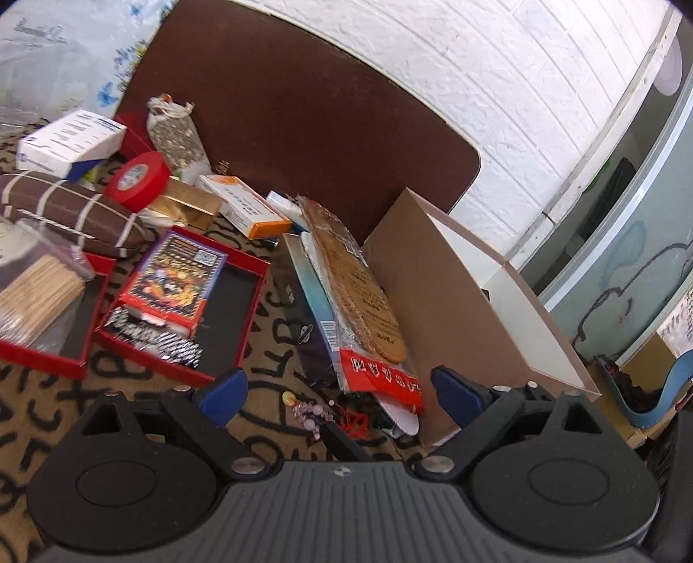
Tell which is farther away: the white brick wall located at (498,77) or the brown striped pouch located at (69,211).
The white brick wall.
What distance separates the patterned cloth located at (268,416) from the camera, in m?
~0.21 m.
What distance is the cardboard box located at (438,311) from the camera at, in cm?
~29 cm.
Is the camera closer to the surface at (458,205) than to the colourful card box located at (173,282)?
No.
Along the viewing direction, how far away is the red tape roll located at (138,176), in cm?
~24 cm.
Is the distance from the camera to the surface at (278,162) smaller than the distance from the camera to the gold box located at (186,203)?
No.
